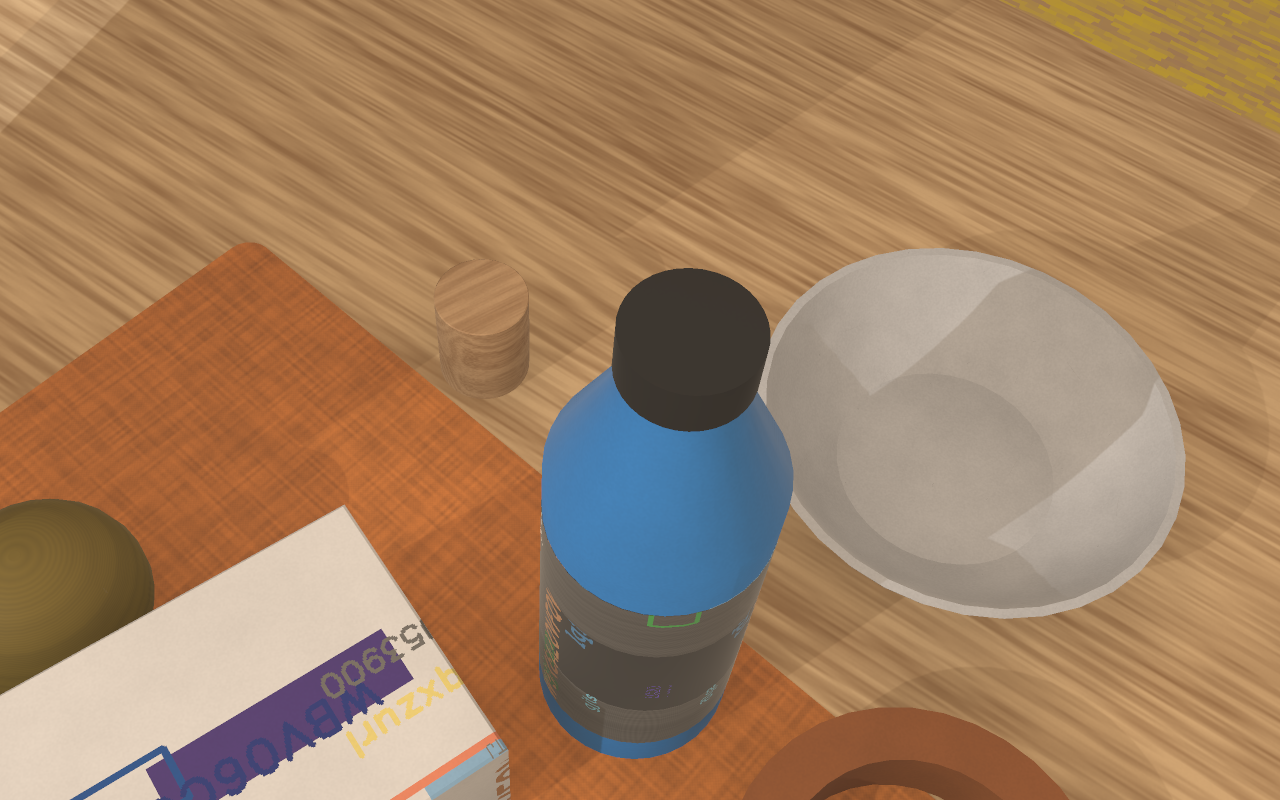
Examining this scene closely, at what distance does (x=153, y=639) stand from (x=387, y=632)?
59mm

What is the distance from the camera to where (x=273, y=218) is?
1.598ft

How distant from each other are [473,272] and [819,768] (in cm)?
18.9

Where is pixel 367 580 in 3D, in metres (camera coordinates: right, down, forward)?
(-0.072, 0.048, 0.351)

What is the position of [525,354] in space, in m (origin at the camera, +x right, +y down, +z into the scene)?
(-0.039, -0.015, 0.446)

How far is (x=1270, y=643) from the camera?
1.390 ft

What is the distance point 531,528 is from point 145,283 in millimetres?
167

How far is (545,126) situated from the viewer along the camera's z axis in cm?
52.1

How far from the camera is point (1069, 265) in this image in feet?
1.646

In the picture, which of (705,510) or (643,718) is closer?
(705,510)

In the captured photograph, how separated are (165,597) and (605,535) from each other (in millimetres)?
188

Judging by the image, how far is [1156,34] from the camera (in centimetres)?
195.5

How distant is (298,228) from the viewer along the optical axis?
1.593ft

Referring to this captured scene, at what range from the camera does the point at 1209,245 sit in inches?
20.16

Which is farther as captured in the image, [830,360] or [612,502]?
[830,360]

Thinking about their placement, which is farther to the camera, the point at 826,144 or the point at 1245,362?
the point at 826,144

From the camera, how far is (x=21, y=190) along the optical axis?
1.594 ft

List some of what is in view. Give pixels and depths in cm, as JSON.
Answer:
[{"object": "ball", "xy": [64, 583], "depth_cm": 35.0}, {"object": "bottle", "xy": [659, 517], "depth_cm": 27.5}]
